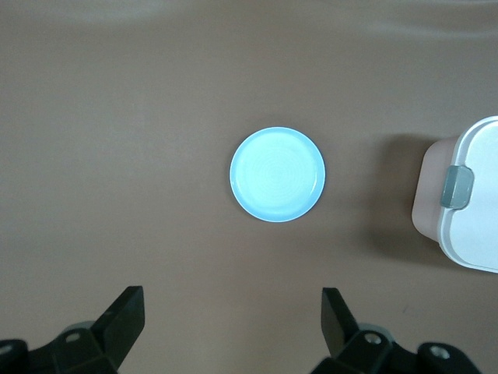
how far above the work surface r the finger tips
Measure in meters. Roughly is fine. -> 0.45
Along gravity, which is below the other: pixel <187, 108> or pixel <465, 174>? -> pixel <187, 108>
